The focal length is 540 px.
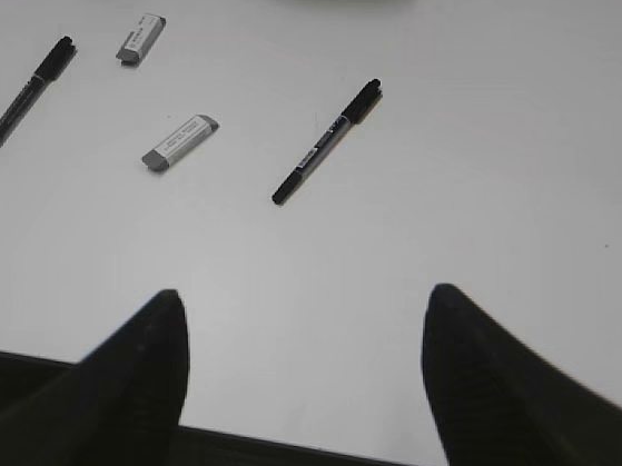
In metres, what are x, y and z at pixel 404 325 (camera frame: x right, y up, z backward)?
(0.059, -0.058, -0.345)

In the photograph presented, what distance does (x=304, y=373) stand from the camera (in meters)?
0.332

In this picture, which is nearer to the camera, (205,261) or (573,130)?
(205,261)

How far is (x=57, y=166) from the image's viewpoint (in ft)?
1.344

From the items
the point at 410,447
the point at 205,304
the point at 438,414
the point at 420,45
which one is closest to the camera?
the point at 438,414

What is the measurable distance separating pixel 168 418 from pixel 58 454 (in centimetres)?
4.3

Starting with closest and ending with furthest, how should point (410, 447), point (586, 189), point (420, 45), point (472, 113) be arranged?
point (410, 447)
point (586, 189)
point (472, 113)
point (420, 45)

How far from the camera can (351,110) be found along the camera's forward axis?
42.2 centimetres

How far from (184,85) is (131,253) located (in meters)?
0.156

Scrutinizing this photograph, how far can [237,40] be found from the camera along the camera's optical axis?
47.4 cm

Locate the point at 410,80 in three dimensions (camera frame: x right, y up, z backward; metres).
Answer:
(0.082, 0.126, -0.448)

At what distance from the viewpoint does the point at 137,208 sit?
39.0 cm

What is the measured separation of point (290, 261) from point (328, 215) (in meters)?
0.045

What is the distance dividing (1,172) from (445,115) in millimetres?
339

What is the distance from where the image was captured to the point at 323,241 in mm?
375

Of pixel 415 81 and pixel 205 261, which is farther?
pixel 415 81

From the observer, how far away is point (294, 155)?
0.412m

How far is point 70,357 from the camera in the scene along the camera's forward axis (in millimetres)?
339

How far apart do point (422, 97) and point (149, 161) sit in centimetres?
21.9

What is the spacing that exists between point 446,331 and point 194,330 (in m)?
0.264

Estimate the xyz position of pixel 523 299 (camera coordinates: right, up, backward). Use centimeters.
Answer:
(13.6, -4.3, -35.2)

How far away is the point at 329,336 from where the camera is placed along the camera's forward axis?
1.123 ft
